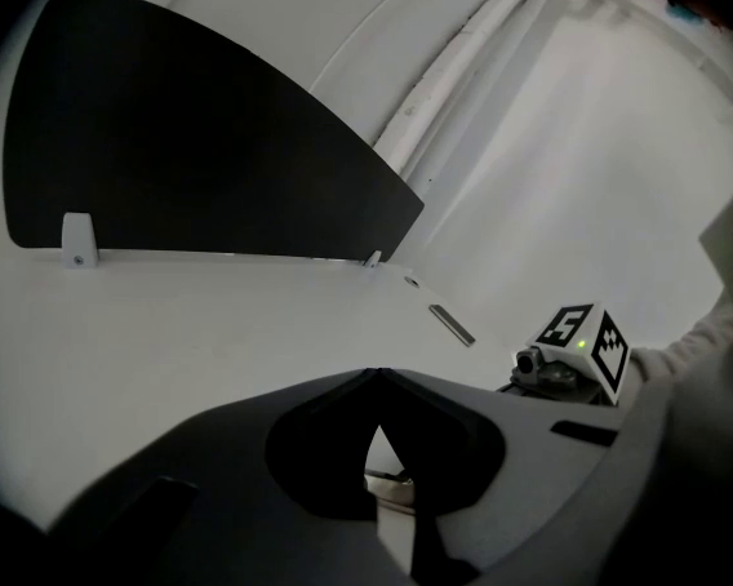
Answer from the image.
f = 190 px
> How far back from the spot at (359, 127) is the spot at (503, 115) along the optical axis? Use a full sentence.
Seen from the camera, the spot at (503, 115) lies further off than the spot at (359, 127) by about 20.1 centimeters.
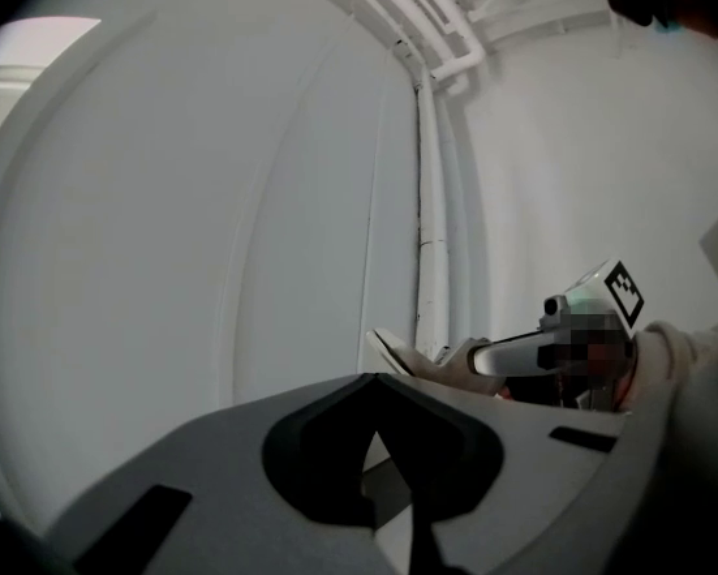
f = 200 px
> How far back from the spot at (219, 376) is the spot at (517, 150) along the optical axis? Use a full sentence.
Seen from the camera, the spot at (517, 150) lies further off than the spot at (219, 376) by about 54.3 centimeters.
